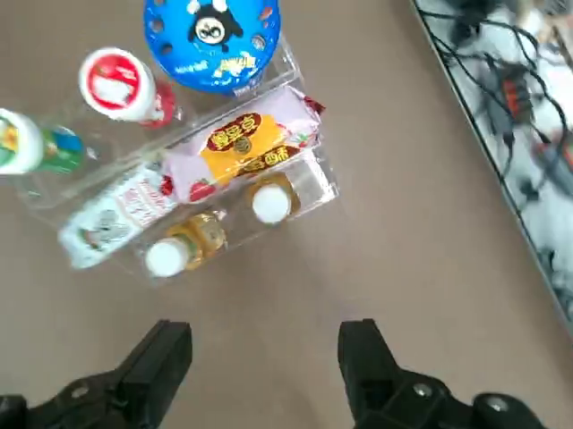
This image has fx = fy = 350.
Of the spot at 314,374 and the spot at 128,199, the spot at 314,374 is lower.
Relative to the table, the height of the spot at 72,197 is 14.1 centimeters.
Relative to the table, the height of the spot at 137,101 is 22.3 centimeters.
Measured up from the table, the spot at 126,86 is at 22.5 centimeters.
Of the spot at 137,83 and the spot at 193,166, the spot at 193,166 is lower.
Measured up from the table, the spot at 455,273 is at 0.0 centimeters.
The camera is 52.5 centimeters above the table.
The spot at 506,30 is 3.6 centimeters above the table.
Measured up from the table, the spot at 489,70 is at 3.2 centimeters.
